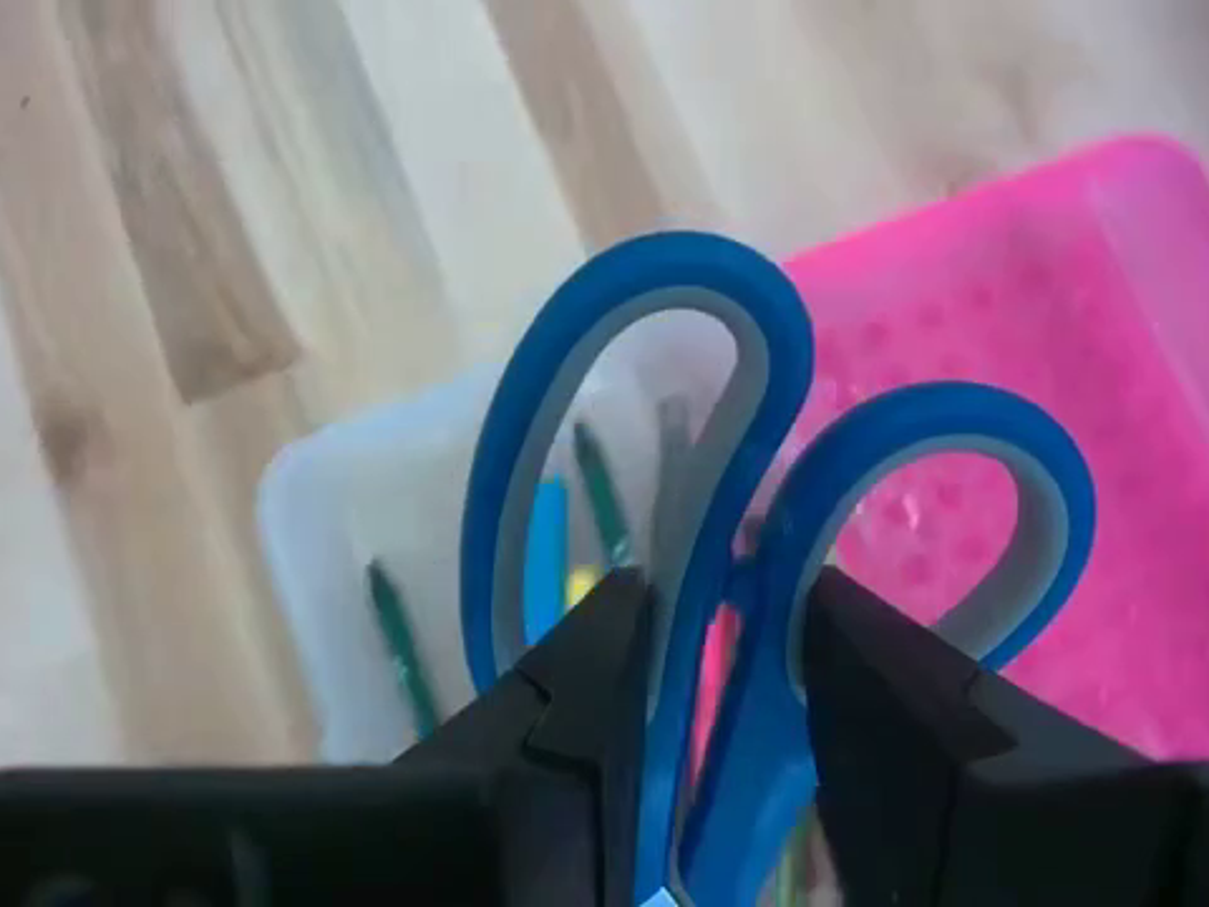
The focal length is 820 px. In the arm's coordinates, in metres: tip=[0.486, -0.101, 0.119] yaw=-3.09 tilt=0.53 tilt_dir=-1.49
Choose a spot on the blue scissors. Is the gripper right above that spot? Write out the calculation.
Blue scissors: pixel (774, 542)
Spot straight below the gripper: (713, 597)
Offset right in the picture ≈ 0.006 m
Offset up in the picture ≈ 0.007 m
Picture right, in the arm's axes = (cos(yaw), sin(yaw)) = (cos(-3.09), sin(-3.09)) = (-0.999, -0.052)
Picture up, in the arm's axes = (-sin(yaw), cos(yaw)) = (0.052, -0.999)
Move = offset right * picture right + offset up * picture up = 0.006 * (-0.999, -0.052) + 0.007 * (0.052, -0.999) = (-0.006, -0.007) m
Target = tip + move = (0.486, -0.101) + (-0.006, -0.007) = (0.480, -0.108) m
Length of the move = sqrt((-0.006)^2 + (-0.007)^2) = 0.009 m
Lined up (within 0.02 m)? 0.009 < 0.02, so yes
